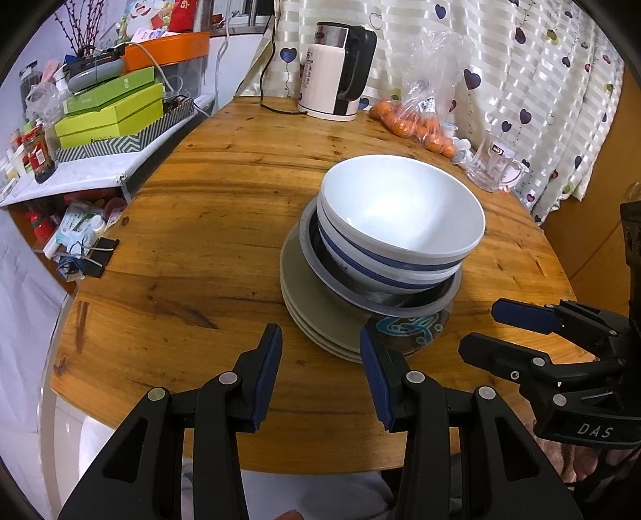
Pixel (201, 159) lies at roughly 31.3cm from the camera.
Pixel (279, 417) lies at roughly 14.6cm from the camera.
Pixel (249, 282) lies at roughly 20.7cm from the camera.
